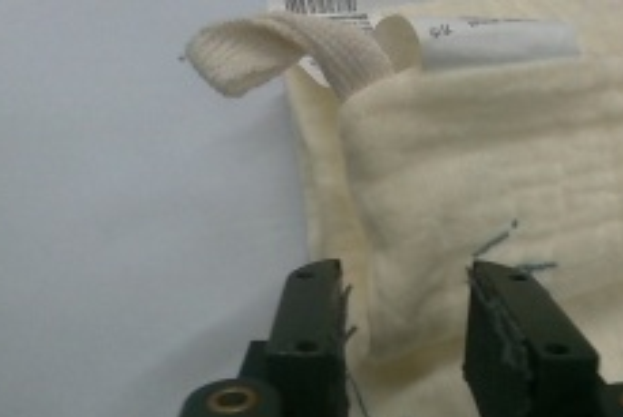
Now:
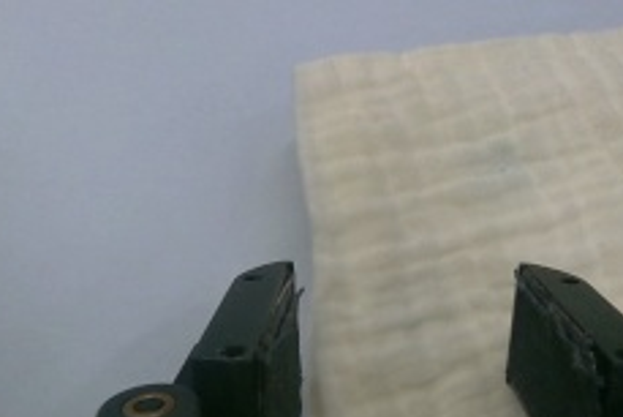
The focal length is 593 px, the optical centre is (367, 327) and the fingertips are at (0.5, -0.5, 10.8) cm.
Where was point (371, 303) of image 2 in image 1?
[343, 176]
